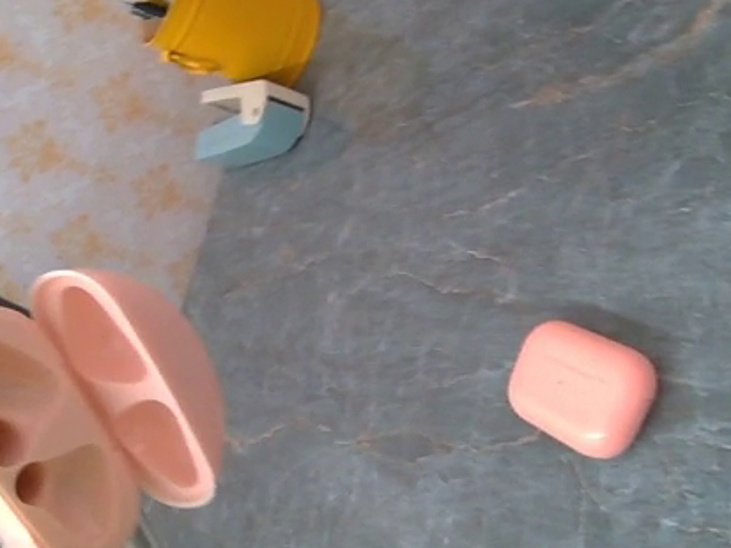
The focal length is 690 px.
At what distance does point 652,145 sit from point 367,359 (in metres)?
0.19

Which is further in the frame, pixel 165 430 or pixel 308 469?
pixel 308 469

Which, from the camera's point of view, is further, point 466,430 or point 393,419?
point 393,419

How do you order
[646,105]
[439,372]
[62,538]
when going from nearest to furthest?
[62,538] → [646,105] → [439,372]

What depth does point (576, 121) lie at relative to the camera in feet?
1.09

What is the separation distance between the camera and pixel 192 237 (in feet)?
2.42

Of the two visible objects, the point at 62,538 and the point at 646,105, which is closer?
the point at 62,538

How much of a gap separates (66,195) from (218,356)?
23.8cm

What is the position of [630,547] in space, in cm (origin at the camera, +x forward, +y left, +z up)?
(25.6, -9.9, -10.2)

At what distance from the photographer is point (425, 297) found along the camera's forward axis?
38.4cm

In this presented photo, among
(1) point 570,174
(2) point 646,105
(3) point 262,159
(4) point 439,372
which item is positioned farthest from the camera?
(3) point 262,159

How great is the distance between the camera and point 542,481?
29.3 centimetres

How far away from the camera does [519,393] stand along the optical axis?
0.29 meters

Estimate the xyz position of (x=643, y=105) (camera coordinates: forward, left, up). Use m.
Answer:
(0.306, -0.118, 0.071)

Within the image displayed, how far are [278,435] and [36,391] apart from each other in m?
0.37

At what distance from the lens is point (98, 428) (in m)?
0.12

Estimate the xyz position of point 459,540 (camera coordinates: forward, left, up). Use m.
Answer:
(0.320, -0.044, -0.126)

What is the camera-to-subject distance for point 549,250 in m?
0.33

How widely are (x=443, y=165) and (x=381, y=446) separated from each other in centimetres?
16.3

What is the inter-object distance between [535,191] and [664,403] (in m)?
0.12

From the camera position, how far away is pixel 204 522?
522 mm

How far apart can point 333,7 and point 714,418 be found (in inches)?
17.21

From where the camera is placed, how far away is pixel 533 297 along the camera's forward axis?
0.33m
